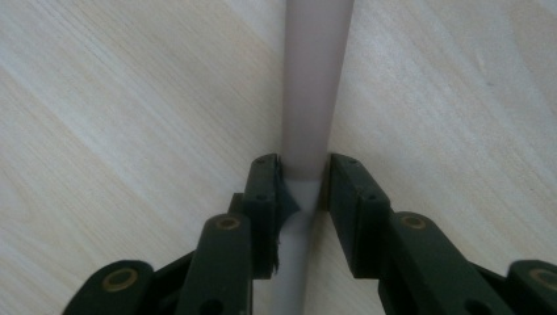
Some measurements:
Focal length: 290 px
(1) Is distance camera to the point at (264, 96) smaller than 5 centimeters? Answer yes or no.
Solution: No.
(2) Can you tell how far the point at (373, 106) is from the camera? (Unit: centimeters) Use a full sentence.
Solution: The point at (373, 106) appears at a camera distance of 10.5 centimeters.
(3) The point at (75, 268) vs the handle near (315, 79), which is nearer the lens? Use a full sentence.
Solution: Weighing the point at (75, 268) against the handle near (315, 79) for camera distance, the nearer is the handle near (315, 79).
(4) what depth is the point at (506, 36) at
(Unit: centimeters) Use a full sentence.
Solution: From the viewpoint of this photo, the point at (506, 36) is 9.5 centimeters away.
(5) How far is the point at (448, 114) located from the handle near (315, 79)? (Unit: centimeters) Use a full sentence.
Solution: The distance from the point at (448, 114) to the handle near (315, 79) is 5.7 centimeters.
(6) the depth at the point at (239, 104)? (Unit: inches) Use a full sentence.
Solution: The camera sees the point at (239, 104) at a depth of 4.3 inches.
